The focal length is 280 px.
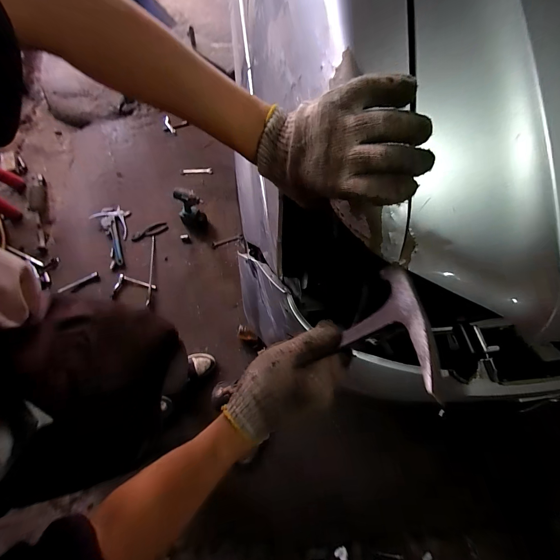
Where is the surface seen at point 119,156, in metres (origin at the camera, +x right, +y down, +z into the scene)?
(-1.043, -0.802, 1.821)

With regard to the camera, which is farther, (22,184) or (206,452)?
(22,184)

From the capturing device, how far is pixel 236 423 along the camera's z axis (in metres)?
0.266

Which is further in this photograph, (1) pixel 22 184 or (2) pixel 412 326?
(1) pixel 22 184

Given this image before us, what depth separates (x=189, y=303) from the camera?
5.028 ft

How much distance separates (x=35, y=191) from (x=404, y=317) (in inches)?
87.38

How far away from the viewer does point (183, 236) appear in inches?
63.47

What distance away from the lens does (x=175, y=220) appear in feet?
5.428

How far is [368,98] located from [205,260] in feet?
4.779

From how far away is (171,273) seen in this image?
156.5cm

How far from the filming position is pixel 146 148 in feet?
6.034

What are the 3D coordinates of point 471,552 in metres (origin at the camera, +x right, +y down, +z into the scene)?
(0.862, 1.224, 1.263)

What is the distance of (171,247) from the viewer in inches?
62.68

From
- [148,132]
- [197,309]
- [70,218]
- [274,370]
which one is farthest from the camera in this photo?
[148,132]

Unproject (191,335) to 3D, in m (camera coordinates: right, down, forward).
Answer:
(-0.456, 0.287, 1.455)

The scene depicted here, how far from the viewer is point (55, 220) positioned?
168.1 centimetres

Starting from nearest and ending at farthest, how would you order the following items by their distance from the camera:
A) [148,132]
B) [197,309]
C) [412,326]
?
[412,326]
[197,309]
[148,132]

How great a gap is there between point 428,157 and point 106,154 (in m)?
2.129

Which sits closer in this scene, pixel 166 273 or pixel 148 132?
pixel 166 273

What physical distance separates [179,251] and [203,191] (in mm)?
491

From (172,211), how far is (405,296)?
5.511 feet

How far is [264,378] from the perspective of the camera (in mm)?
261

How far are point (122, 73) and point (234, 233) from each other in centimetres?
139.3
